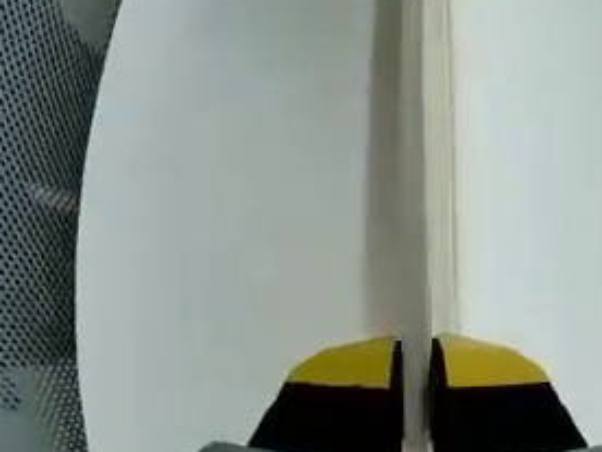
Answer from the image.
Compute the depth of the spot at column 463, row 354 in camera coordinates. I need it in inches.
About 3.8 inches
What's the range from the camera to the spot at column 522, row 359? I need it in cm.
About 9.1 centimeters
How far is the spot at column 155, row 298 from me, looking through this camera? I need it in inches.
About 6.5 inches
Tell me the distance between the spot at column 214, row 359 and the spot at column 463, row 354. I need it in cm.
About 9.5 centimeters
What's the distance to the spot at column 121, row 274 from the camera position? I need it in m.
About 0.168 meters
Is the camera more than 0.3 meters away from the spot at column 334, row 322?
No
